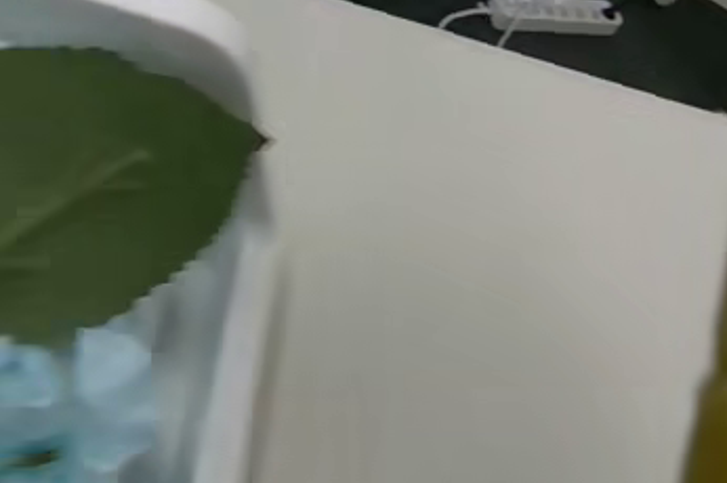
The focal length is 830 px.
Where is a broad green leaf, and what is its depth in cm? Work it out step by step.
Location: (87, 187)
Edge pixels: (123, 59), (123, 313)
Size in the image = 313 - 59 = 254 px
Actual size ≈ 6.8 cm
Depth = focal length * actual size / size in the image = 830 * 6.8 / 254 = 22.2 cm
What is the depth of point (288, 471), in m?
0.31
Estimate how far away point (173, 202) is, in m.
0.22
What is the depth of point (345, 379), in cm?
33.5
